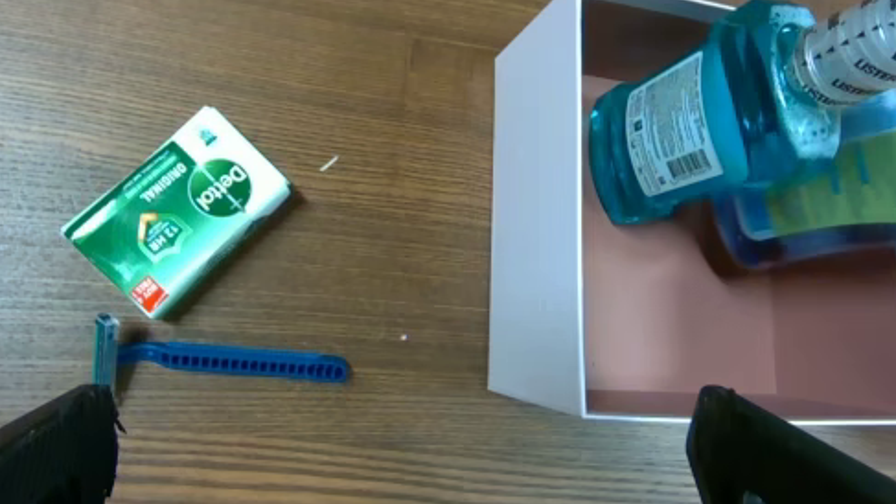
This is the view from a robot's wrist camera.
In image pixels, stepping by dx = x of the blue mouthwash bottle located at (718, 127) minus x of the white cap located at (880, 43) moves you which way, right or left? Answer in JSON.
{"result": "left"}

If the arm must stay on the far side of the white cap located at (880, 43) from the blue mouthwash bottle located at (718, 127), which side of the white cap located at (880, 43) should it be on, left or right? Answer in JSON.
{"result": "right"}

